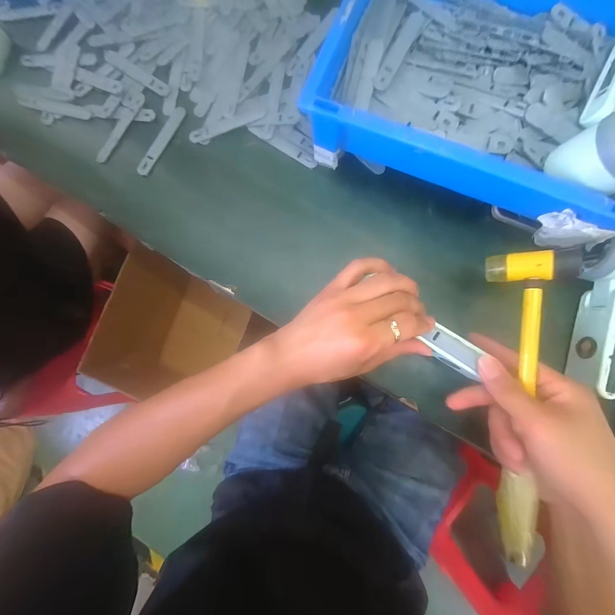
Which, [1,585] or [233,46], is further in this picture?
[233,46]

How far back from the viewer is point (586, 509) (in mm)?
201

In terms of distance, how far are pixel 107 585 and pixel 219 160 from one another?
1.353 ft

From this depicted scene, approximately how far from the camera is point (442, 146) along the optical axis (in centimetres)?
23.5

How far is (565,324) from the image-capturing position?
0.30 m

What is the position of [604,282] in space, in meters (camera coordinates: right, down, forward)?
(0.287, -0.024, 0.274)

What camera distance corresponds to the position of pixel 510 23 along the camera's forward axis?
0.27 metres

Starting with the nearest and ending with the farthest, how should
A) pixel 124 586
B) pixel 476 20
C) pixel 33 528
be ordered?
pixel 33 528 → pixel 124 586 → pixel 476 20

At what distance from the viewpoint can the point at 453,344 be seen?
26.1 centimetres

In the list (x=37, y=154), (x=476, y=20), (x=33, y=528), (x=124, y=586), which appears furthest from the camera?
(x=37, y=154)

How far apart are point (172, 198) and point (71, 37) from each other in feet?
0.81

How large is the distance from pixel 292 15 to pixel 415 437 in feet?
2.01

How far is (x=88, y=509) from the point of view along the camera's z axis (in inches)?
9.25

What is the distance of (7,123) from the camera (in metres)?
0.33

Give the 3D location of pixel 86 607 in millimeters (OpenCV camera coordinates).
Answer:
(-166, 226, 214)

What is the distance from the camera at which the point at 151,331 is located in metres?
0.67

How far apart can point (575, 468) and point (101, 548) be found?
370mm

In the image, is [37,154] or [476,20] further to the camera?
[37,154]

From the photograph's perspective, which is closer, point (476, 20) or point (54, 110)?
point (476, 20)

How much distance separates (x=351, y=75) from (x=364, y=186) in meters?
0.10

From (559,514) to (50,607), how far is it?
382mm

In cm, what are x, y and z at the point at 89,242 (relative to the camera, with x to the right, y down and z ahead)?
(-43.8, -13.1, 57.1)

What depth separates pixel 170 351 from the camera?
2.356ft
